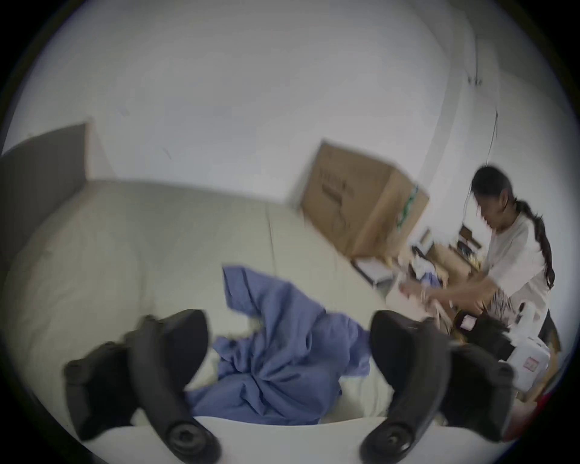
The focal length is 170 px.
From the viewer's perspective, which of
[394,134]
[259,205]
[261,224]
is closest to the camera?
[261,224]

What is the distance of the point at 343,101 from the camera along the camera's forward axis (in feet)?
3.013

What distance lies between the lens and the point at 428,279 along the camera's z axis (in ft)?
2.698

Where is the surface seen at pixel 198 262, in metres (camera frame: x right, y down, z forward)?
(-0.272, 0.089, 0.458)

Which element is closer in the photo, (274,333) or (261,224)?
(274,333)

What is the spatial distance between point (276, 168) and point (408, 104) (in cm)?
145.9

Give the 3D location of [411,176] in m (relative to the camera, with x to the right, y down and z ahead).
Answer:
(1.416, -0.659, 1.618)

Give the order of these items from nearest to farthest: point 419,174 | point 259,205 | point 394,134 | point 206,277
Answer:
point 206,277, point 259,205, point 394,134, point 419,174

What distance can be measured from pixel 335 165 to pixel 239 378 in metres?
1.044

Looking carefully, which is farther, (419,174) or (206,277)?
(419,174)

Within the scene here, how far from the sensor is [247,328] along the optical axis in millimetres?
348

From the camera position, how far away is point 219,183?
0.968m

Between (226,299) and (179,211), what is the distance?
18.93 inches

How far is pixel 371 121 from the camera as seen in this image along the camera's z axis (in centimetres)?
107.3

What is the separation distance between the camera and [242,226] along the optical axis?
2.422 feet

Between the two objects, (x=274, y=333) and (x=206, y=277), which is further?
(x=206, y=277)

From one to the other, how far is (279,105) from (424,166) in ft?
6.342

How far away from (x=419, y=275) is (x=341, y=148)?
0.922m

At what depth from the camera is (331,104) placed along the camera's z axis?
91.6 centimetres

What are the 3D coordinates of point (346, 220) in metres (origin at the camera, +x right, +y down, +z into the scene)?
(0.285, -0.063, 0.836)

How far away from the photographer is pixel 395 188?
0.673m

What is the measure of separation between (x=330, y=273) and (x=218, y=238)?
0.456 meters

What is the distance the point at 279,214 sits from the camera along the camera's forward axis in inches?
40.04
